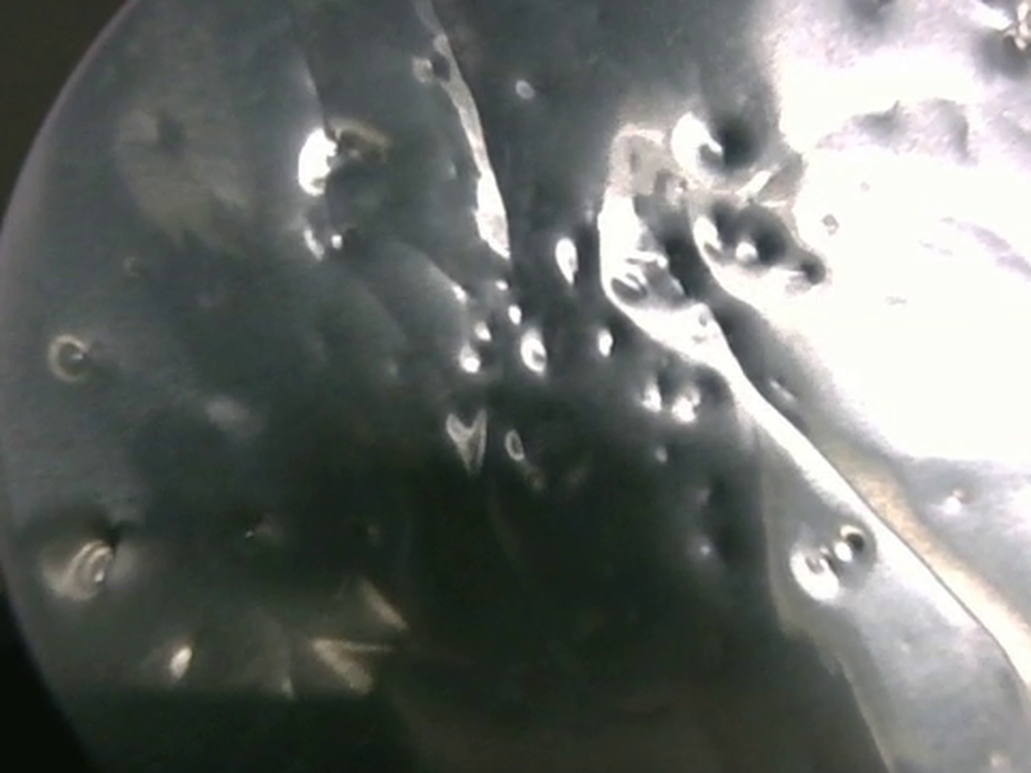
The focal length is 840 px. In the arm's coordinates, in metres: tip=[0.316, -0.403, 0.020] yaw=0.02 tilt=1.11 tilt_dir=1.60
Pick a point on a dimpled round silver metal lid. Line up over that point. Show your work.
Dimpled round silver metal lid: pixel (609, 408)
Spot straight below the gripper: (571, 475)
Gap right in the image: about 0.006 m
Gap up in the image: about -0.007 m (measured parallel to the ground, though from here the point appears above the landing spot)
Image right, in the arm's axes = (cos(yaw), sin(yaw)) = (cos(0.02), sin(0.02)) = (1.000, 0.020)
Image up, in the arm's axes = (-sin(yaw), cos(yaw)) = (-0.020, 1.000)
Move = gap right * image right + gap up * image up = 0.006 * (1.000, 0.020) + (-0.007) * (-0.020, 1.000) = (0.006, -0.007) m
Goal = tip + move = (0.316, -0.403) + (0.006, -0.007) = (0.322, -0.410) m
Length of the move = sqrt(0.006^2 + (-0.007)^2) = 0.009 m
Lined up to begin with (within 0.02 m)? 0.009 < 0.02, so yes
